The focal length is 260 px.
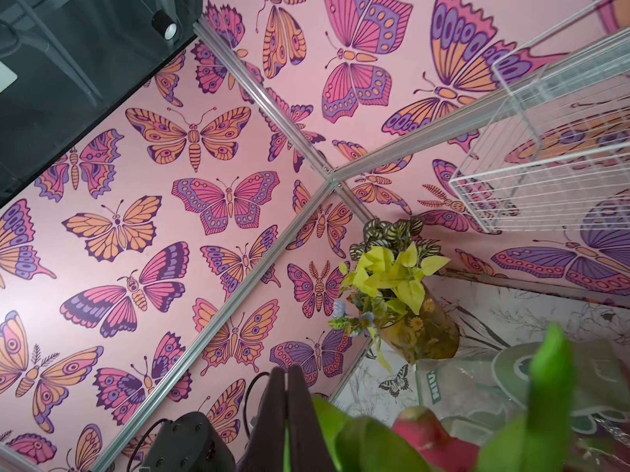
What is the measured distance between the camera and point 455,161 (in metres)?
0.54

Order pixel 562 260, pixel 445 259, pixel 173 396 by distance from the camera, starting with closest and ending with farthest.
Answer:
pixel 445 259, pixel 562 260, pixel 173 396

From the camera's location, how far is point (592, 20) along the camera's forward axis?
30.6 centimetres

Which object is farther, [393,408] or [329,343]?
[329,343]

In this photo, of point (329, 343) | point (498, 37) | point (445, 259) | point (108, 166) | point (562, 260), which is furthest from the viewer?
point (329, 343)

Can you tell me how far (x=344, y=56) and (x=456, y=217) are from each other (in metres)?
0.41

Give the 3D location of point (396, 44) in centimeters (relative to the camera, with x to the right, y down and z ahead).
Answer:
(12.8, -28.8, 44.0)

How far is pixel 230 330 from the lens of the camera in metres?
0.73

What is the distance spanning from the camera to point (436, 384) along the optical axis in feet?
1.78

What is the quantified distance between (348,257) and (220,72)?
644 mm

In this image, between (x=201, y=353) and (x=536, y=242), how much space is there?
800mm

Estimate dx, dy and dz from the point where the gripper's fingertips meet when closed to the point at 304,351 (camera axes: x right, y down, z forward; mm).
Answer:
(-28, 282, 729)

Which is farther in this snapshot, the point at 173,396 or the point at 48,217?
the point at 173,396

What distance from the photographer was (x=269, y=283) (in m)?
0.78

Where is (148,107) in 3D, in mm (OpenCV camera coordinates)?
(-445, -319, 652)

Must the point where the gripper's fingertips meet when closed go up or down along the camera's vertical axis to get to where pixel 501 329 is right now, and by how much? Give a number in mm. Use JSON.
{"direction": "down", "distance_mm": 131}

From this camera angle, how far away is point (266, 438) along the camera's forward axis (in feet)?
0.21

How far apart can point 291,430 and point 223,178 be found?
0.74m

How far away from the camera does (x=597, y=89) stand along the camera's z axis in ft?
1.12

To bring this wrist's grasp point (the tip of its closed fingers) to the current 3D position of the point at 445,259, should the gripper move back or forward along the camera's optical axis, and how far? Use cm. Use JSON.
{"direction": "forward", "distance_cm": 37.9}

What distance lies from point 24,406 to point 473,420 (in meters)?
0.93

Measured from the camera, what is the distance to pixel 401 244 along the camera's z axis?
0.64 metres

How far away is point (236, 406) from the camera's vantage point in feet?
2.43

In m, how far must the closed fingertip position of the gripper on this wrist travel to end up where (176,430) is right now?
0.24

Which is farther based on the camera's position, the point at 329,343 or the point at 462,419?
the point at 329,343

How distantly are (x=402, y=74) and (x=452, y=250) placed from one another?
46.2cm

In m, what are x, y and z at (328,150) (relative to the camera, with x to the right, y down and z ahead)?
(0.033, -0.231, 0.773)
